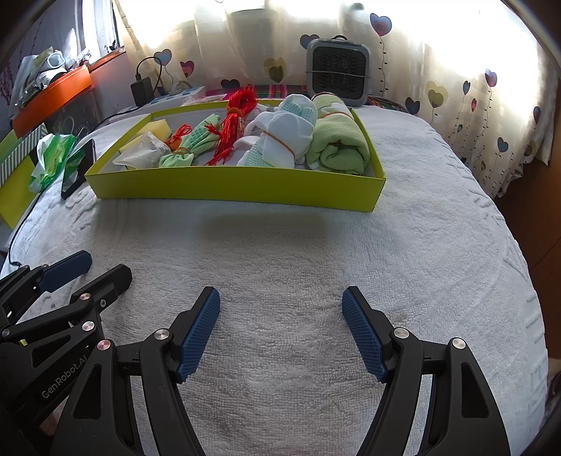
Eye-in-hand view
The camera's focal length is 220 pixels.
Q1. What's the z-distance of the point at (448,194) from the camera? A rough figure will do. Tell me briefly.
A1. 7 inches or so.

Q2. How far does the point at (330,83) sit from the point at (289,309)? A rough figure will do. Tell me briefly.
A2. They're about 15 inches apart.

Q3. What distance is the point at (274,279) from the camera at? A rough figure will do. Tell me briefly.
A3. 5 inches or so.

Q4. Straight-line distance, the point at (274,279) to the point at (448,194)? A rough figure will do. Tell me briefly.
A4. roughly 8 inches

Q5. Tell me the distance between the camera and the point at (228,337). A rough figure will do. Tell me briefly.
A5. 4 inches from the camera.

Q6. depth from camera for the point at (338,409)
A rough figure will do. Tell me briefly.
A6. Somewhere near 3 inches.

